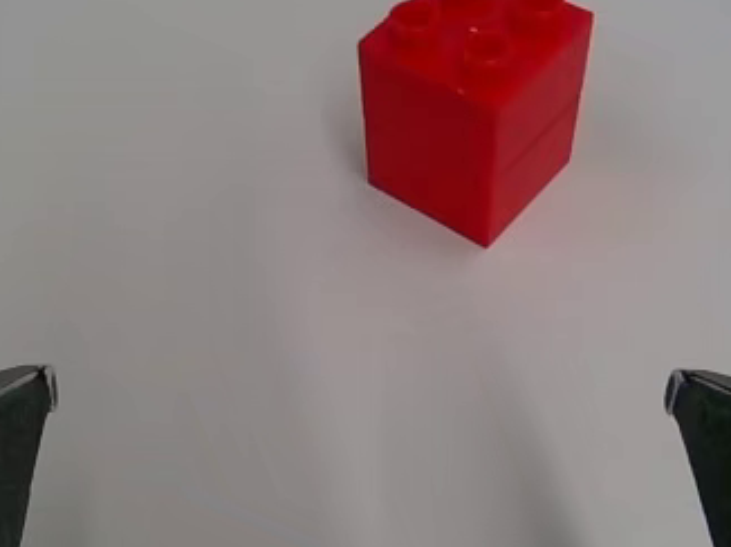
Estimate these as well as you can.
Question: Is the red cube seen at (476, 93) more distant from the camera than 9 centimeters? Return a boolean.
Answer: true

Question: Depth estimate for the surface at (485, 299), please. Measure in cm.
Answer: 17.5

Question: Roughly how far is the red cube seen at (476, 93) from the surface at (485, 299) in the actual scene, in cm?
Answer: 4.0

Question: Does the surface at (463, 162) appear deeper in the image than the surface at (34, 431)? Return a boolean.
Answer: true

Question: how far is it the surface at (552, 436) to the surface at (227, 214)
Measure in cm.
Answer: 8.5

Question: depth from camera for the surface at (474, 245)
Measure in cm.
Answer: 18.4

